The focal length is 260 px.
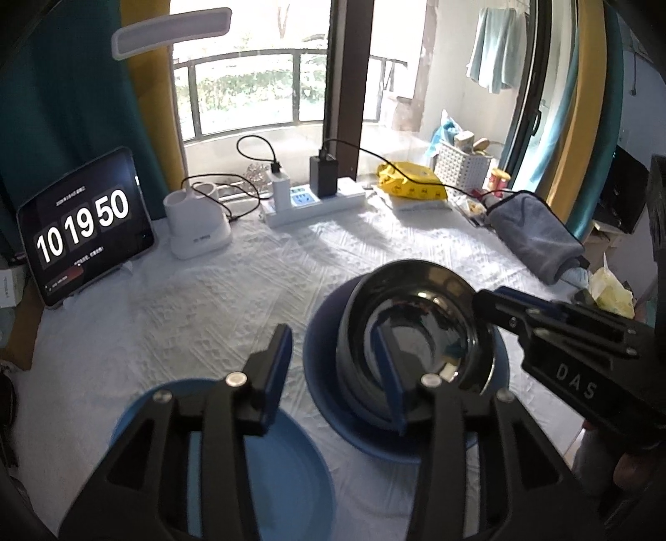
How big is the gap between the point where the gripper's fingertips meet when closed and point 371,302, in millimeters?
58

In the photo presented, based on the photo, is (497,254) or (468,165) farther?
(468,165)

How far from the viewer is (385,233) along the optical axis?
405 mm

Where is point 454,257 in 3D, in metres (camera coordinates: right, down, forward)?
(0.196, -0.018, 0.371)

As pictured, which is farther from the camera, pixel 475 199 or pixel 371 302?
pixel 475 199

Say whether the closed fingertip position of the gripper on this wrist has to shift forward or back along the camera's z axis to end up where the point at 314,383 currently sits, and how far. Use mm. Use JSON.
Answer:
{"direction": "forward", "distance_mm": 24}

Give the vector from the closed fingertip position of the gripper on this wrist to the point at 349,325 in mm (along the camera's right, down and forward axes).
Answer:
(12, 1, 27)

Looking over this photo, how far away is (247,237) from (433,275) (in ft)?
0.94

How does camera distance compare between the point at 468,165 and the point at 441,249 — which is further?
the point at 468,165

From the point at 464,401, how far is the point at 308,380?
10.5 centimetres

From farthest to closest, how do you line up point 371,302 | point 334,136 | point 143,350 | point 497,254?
point 334,136 > point 497,254 > point 143,350 > point 371,302

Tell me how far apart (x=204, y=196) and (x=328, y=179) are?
7.92 inches

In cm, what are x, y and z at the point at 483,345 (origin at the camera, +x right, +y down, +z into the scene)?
(11.5, 5.7, 16.1)

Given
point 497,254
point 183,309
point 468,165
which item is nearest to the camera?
point 183,309

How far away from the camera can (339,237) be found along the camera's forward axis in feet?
1.29

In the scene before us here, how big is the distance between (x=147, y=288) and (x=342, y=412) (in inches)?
11.91

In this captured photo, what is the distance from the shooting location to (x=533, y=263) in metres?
0.35

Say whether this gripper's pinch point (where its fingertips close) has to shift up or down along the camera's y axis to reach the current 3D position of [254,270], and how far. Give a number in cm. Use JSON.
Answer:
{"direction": "up", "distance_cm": 3.3}

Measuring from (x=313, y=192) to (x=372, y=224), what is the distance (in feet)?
0.38

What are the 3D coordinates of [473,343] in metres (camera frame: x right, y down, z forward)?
(0.109, 0.057, 0.168)

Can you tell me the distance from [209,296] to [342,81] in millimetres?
470

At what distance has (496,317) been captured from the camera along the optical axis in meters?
0.12

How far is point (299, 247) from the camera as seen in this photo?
36.9cm

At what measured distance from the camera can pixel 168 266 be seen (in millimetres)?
321

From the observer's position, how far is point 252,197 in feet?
1.38

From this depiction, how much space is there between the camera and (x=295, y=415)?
0.21 metres

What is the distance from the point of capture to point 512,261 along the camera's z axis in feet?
1.21
